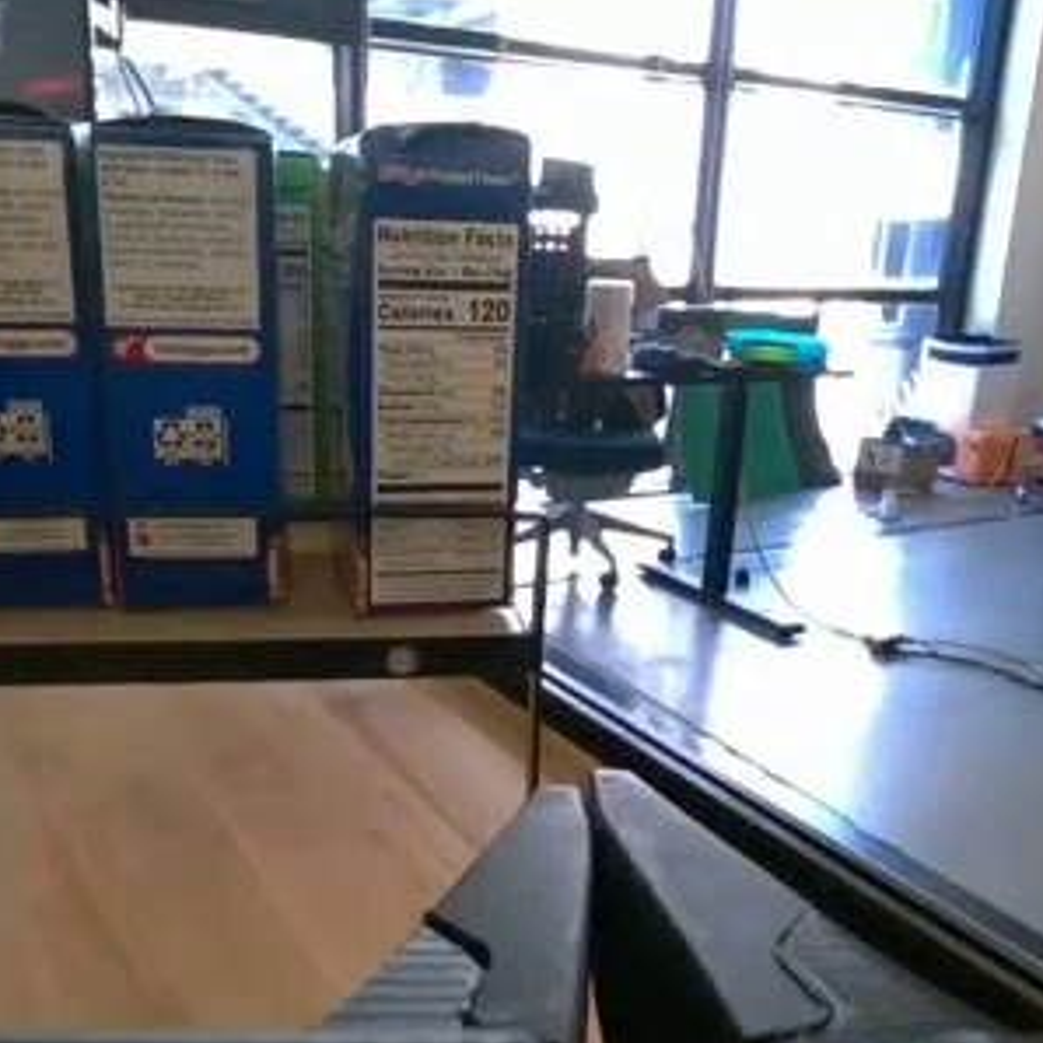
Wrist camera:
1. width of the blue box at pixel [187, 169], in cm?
4.1 cm.
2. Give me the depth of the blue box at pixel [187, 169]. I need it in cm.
26.7 cm.
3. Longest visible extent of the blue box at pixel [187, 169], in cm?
11.9 cm.
